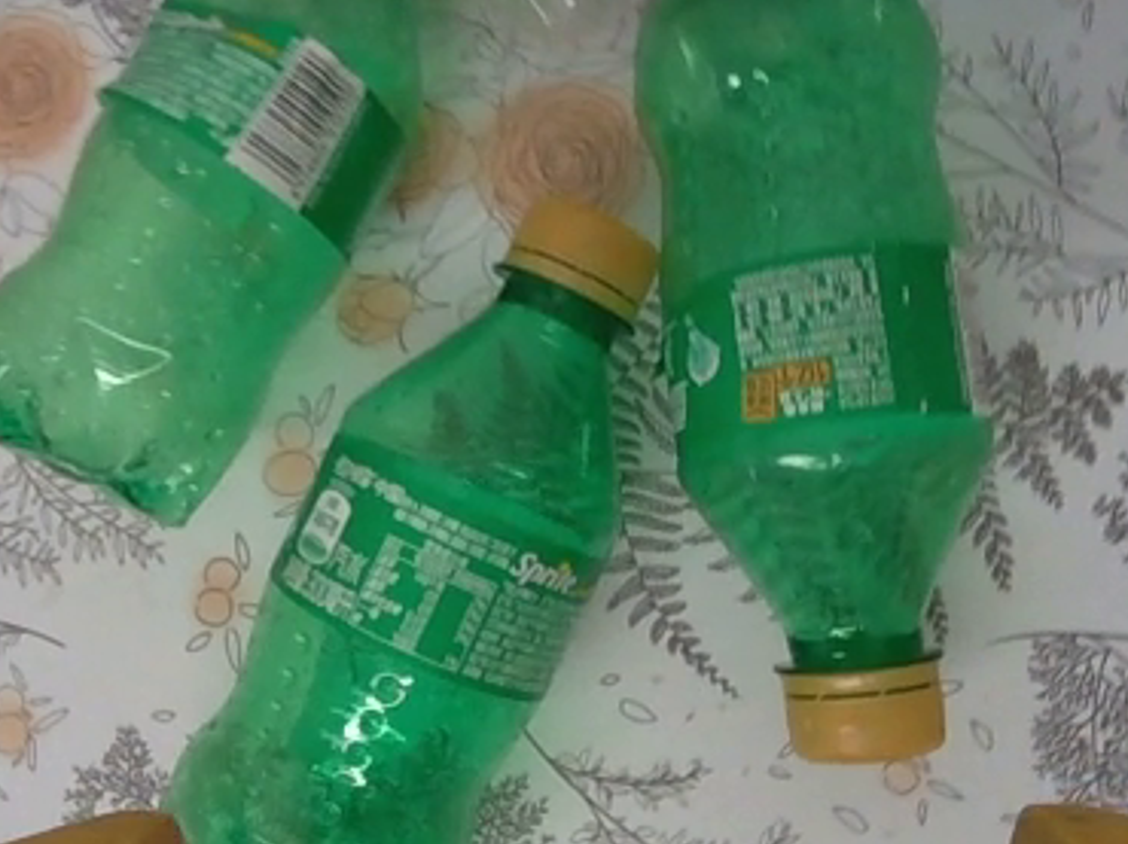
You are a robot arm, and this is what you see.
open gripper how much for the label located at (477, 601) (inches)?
Looks like 1.1 inches.
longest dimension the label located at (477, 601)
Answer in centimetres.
Best guess, 5.6 centimetres.
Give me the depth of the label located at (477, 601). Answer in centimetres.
21.9 centimetres, roughly.
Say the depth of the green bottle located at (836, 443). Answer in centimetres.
Maybe 21.2 centimetres.
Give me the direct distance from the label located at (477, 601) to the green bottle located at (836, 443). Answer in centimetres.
They're about 7.1 centimetres apart.
